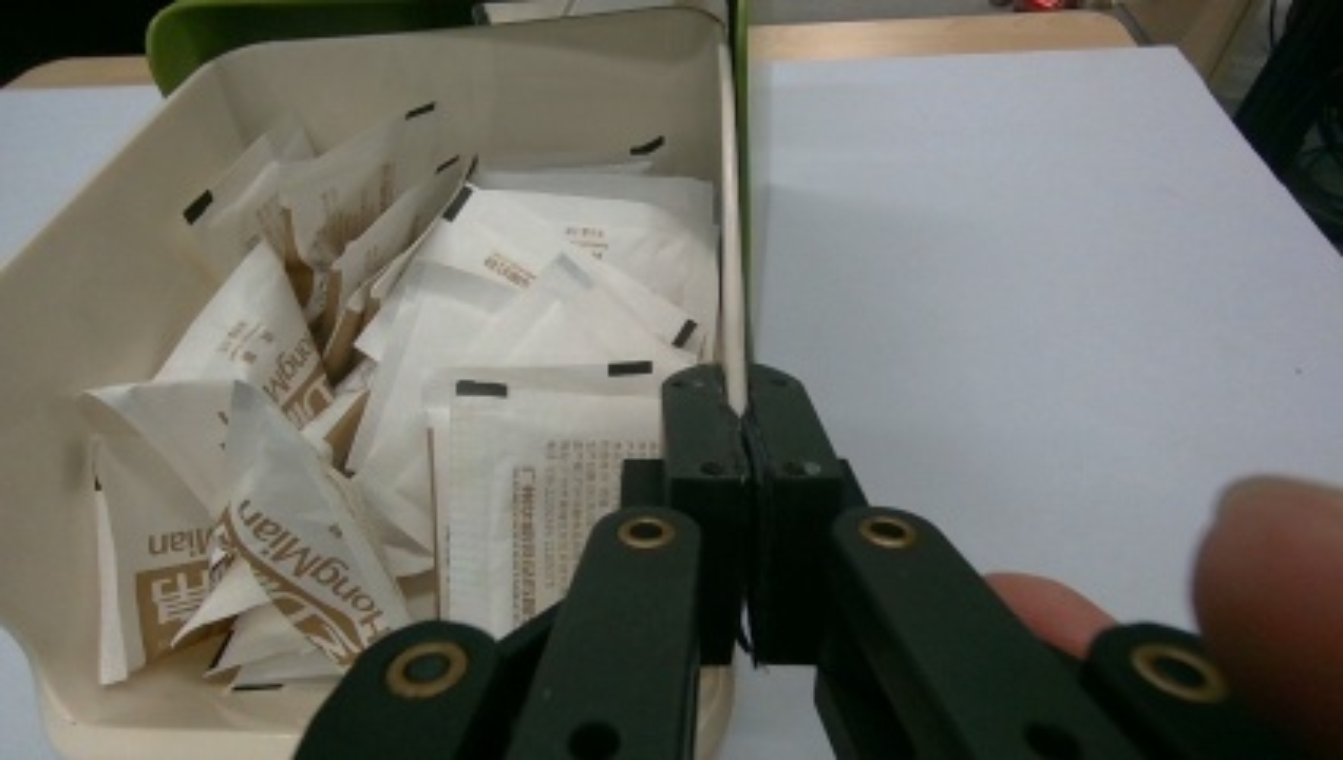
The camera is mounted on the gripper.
(1) Longest side of the white packet @ (156, 520) — how long, in meters?
Solution: 0.045 metres
